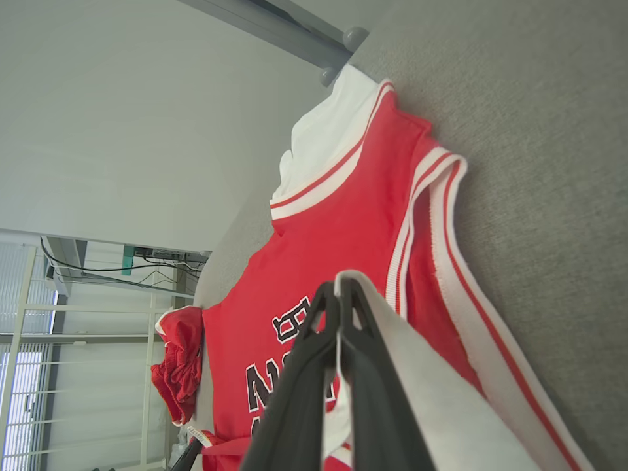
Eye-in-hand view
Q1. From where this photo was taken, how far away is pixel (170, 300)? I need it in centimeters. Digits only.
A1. 231.5

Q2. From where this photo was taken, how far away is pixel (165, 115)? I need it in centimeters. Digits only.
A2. 63.8

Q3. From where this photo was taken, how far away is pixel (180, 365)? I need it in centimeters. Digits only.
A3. 47.0

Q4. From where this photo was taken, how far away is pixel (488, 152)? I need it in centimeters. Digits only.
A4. 13.3

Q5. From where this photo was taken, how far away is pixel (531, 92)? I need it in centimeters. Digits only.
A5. 12.3

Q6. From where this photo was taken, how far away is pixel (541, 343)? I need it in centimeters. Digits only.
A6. 10.0

